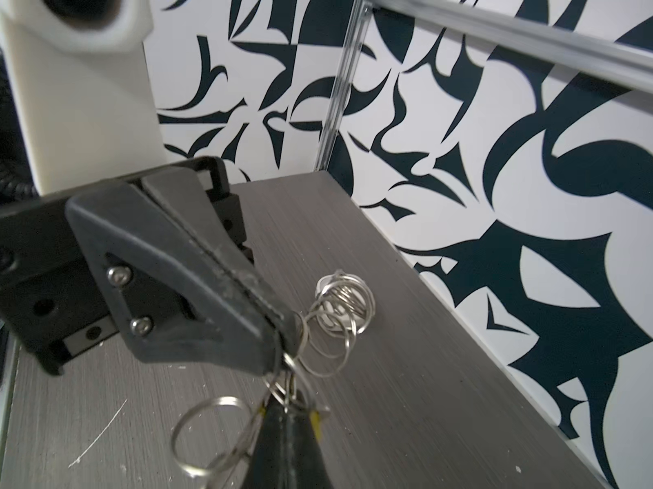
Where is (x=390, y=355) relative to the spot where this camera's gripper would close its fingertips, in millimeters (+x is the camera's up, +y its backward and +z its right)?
(-129, -402, 121)

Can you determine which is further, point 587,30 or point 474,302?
point 474,302

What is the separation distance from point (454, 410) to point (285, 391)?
0.474 m

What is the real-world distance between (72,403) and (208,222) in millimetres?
418

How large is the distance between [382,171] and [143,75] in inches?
26.49

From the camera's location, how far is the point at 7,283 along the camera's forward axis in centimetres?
7.2

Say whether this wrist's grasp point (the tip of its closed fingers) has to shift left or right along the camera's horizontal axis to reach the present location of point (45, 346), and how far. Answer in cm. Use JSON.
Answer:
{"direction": "left", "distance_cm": 9.2}

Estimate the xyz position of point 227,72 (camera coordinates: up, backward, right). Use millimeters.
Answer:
(365, -593, -228)

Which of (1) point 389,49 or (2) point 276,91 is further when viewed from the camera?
(2) point 276,91

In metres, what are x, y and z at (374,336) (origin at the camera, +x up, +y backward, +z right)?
(-0.157, -0.510, 0.080)

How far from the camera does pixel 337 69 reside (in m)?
0.741

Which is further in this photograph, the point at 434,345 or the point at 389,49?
the point at 389,49

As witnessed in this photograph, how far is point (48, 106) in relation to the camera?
0.077 metres

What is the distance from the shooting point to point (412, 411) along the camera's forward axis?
0.441m

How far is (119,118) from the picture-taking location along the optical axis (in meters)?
0.098

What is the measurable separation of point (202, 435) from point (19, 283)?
344mm

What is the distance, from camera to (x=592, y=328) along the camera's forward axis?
467mm

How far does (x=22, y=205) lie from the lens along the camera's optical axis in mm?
75

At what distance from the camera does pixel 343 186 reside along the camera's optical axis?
2.824 feet

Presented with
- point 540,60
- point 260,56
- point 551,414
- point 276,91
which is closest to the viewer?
point 540,60

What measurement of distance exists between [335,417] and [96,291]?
38.5cm

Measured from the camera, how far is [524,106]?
1.572 ft

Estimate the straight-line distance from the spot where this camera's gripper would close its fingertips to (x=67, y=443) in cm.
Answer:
39.3

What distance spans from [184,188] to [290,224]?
0.561 metres

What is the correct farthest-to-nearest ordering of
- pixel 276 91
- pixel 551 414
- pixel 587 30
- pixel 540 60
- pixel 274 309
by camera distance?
pixel 276 91, pixel 551 414, pixel 540 60, pixel 587 30, pixel 274 309

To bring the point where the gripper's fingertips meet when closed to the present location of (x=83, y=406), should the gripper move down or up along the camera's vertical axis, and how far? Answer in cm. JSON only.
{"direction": "down", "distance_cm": 14.8}

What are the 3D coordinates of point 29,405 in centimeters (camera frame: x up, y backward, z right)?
(-19.4, -29.2, -37.9)
